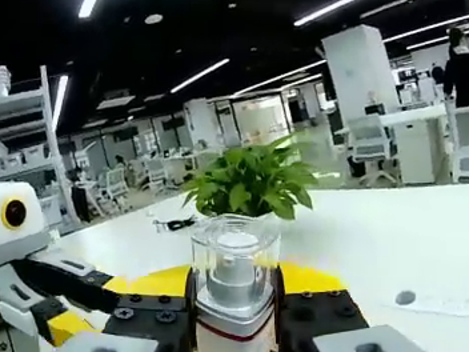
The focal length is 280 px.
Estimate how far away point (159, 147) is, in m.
6.150
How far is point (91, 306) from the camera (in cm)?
18.1
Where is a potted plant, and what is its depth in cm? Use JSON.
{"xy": [252, 180], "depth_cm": 72.4}
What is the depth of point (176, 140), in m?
6.173
